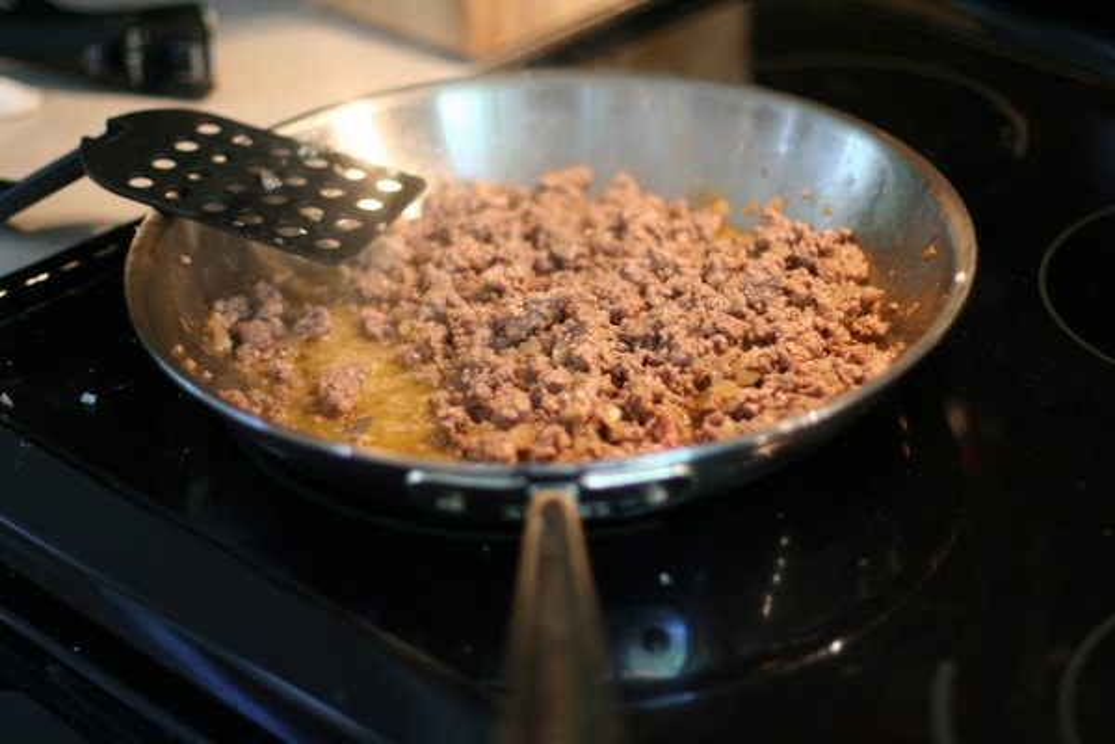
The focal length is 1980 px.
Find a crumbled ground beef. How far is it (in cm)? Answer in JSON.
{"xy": [593, 318], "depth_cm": 66.4}
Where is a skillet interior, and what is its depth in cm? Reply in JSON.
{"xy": [601, 140], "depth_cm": 78.5}
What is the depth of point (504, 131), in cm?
78.0
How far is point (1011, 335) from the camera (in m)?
0.67
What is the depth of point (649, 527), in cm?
59.7
